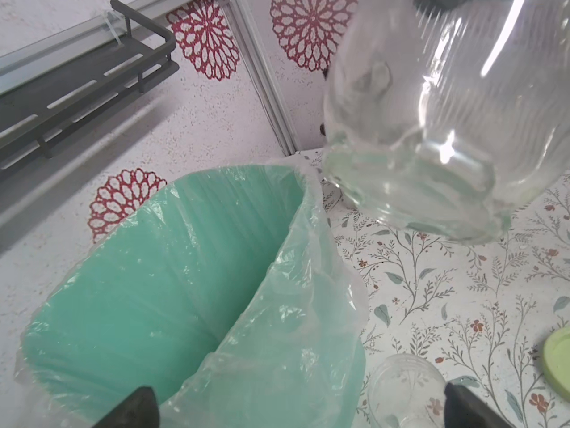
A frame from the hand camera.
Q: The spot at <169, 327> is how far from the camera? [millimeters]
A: 310 mm.
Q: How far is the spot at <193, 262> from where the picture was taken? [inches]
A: 13.3 in from the camera.
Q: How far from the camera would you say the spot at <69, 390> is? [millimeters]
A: 198 mm from the camera.
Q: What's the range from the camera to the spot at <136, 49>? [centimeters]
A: The camera is 50.9 cm from the spot at <136, 49>.
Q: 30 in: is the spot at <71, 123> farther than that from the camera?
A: no
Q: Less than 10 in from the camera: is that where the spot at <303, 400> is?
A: yes
